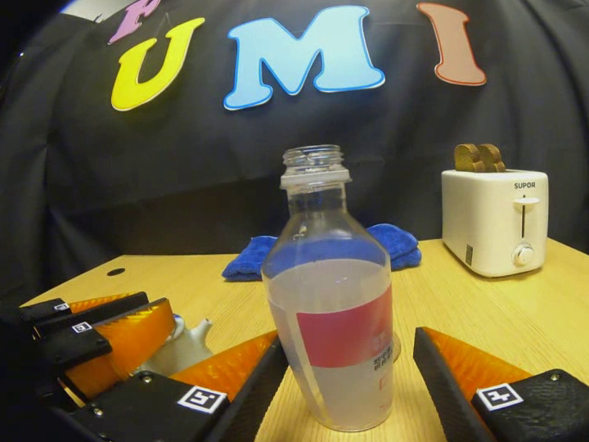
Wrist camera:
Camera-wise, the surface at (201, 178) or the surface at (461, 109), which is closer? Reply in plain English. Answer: The surface at (461, 109) is the nearer one.
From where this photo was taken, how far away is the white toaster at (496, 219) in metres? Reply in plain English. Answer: I'd estimate 0.255 m.
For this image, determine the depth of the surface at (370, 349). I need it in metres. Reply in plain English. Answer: About 0.099 m.
